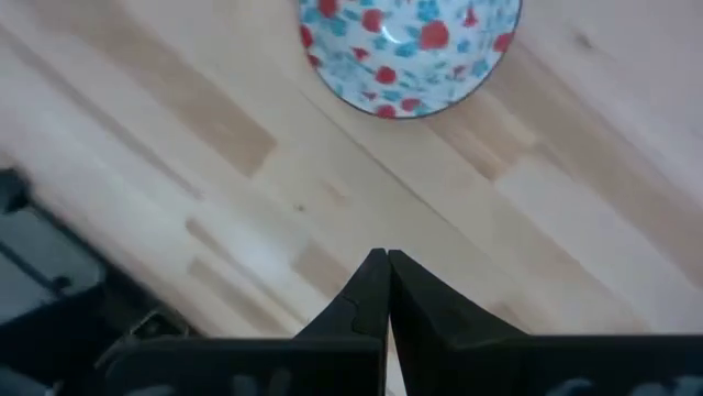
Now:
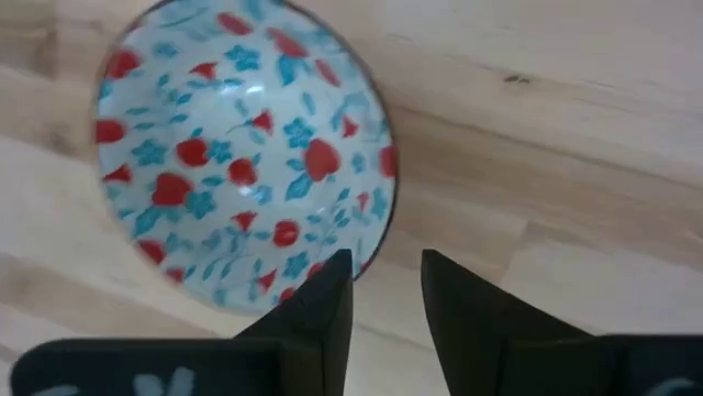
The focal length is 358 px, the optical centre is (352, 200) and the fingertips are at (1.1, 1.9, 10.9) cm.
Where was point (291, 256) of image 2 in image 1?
[386, 90]
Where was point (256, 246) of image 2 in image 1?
[364, 74]
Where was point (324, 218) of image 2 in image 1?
[418, 76]
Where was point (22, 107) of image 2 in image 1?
out of view
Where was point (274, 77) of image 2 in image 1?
out of view
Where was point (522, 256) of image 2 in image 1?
[524, 163]
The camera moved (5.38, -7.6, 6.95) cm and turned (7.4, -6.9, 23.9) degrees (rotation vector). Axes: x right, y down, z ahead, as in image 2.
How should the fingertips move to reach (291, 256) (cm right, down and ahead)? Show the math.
In image 1: (386, 90)
Lens distortion: small
Corrected for the turn = (386, 90) rotated by (-7.4, 6.9, -23.9) degrees = (390, 124)
Shift in y = 124 - 256 = -132 px
Pixels from centre = 124 - 200 = -76 px
Depth = (focal length × move down - pixels from centre × move ahead) / shift = (358 × (-7.6) - (-76) × 6.95) / (-132) = (-2720.8 - (-528.2)) / (-132) = -2192.6 / (-132) = 16.6 cm
Right of the camera = (x - centre x) × depth / focal length = (291 - 352) × 16.6 / 358 = -2.8 cm
Down from the camera = (y - centre y) × depth / focal length = (256 - 200) × 16.6 / 358 = 2.6 cm
Offset = (right, down, depth) - fingertips = (-2.8, 2.6, 16.6) - (1.1, 1.9, 10.9) = (-3.9, 0.7, 5.7) cm
Would closing now pinch that exact spot? no
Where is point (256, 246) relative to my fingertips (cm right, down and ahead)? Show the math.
In image 1: (364, 74)
Lens distortion: small
Corrected for the turn = (364, 74) rotated by (-7.4, 6.9, -23.9) degrees = (364, 119)
Shift in y = 119 - 246 = -127 px
Pixels from centre = 119 - 200 = -81 px
Depth = (focal length × move down - pixels from centre × move ahead) / shift = (358 × (-7.6) - (-81) × 6.95) / (-127) = (-2720.8 - (-562.95)) / (-127) = -2157.85 / (-127) = 17.0 cm
Right of the camera = (x - centre x) × depth / focal length = (256 - 352) × 17.0 / 358 = -4.6 cm
Down from the camera = (y - centre y) × depth / focal length = (246 - 200) × 17.0 / 358 = 2.2 cm
Offset = (right, down, depth) - fingertips = (-4.6, 2.2, 17.0) - (1.1, 1.9, 10.9) = (-5.7, 0.3, 6.1) cm
Would closing now pinch that exact spot? no
